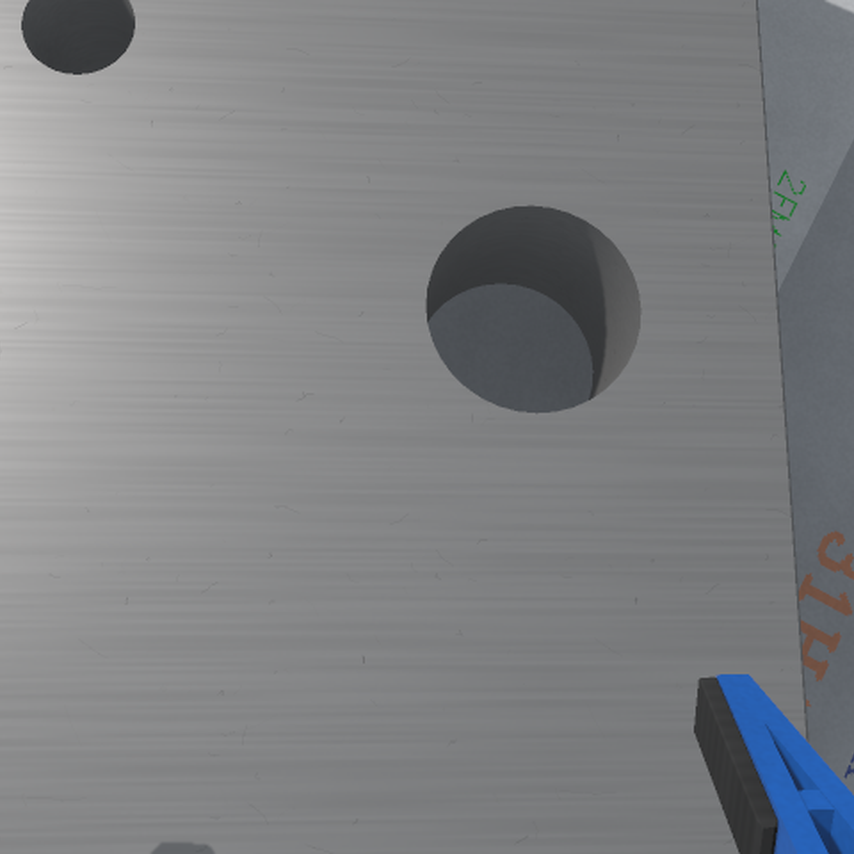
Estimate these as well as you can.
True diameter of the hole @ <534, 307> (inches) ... 1.2
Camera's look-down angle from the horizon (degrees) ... 77
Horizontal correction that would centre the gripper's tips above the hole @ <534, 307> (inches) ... 2.4
